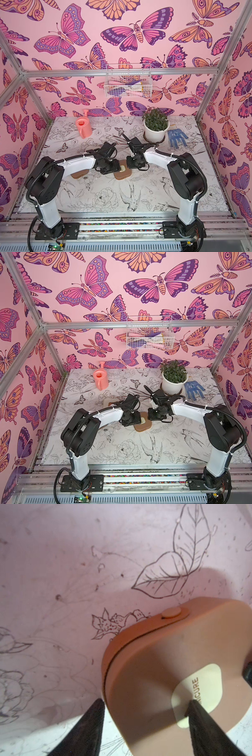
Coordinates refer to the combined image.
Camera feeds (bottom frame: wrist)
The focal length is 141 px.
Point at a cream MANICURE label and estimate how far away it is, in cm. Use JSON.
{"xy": [203, 689], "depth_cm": 9.3}
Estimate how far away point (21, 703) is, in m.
0.081
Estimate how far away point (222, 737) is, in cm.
6.4
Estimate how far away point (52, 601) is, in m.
0.073
